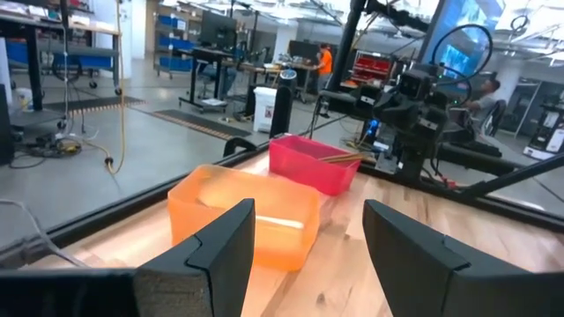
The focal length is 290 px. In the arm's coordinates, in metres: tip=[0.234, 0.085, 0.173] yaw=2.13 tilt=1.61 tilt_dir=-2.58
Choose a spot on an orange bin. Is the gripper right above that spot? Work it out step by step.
Orange bin: at (216, 186)
Where the gripper would land: below the picture
Gap right in the picture ~ -0.092 m
Gap up in the picture ~ 0.313 m
Picture right, in the arm's axes = (cos(yaw), sin(yaw)) = (cos(2.13), sin(2.13)) = (-0.531, 0.848)
Picture up, in the arm's axes = (-sin(yaw), cos(yaw)) = (-0.848, -0.531)
Move = gap right * picture right + gap up * picture up = -0.092 * (-0.531, 0.848) + 0.313 * (-0.848, -0.531) = (-0.217, -0.244) m
New position = tip + move = (0.234, 0.085) + (-0.217, -0.244) = (0.017, -0.159) m
Distance to move = sqrt((-0.217)**2 + (-0.244)**2) = 0.327 m
Lined up (within 0.02 m)? 0.327 >= 0.02, so no
